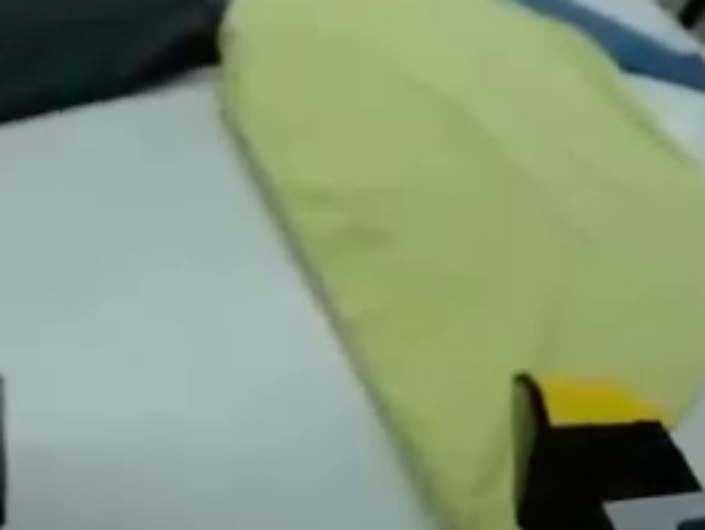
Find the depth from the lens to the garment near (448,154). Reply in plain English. The camera depth at the garment near (448,154) is 26.9cm.
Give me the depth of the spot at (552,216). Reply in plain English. Judging by eye, the spot at (552,216) is 27.3cm from the camera.
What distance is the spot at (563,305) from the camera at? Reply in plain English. The camera is separated from the spot at (563,305) by 23.9cm.
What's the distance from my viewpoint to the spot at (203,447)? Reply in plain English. From the lens, the spot at (203,447) is about 15.1cm away.
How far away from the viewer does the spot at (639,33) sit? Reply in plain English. The estimated depth of the spot at (639,33) from the camera is 56.7cm.
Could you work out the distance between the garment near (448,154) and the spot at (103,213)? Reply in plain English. In the real scene, the garment near (448,154) and the spot at (103,213) are separated by 16.2cm, point to point.
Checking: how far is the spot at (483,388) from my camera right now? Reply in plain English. From where the picture was taken, the spot at (483,388) is about 19.7cm away.
